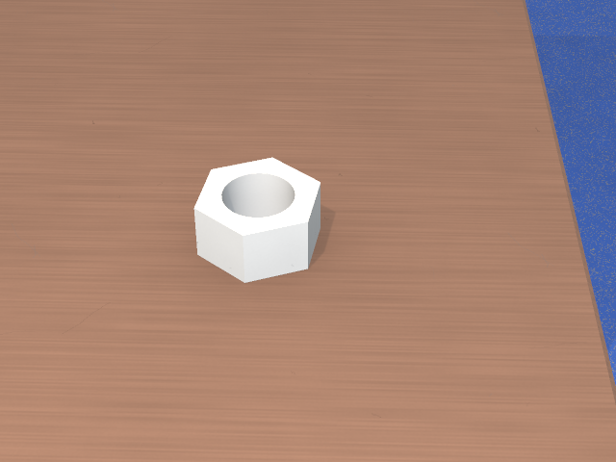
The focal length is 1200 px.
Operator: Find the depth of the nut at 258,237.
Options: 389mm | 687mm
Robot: 389mm
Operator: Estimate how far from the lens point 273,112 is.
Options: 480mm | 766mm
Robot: 480mm
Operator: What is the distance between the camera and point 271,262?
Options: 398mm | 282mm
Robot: 398mm
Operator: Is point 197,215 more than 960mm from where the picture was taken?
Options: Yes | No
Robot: No
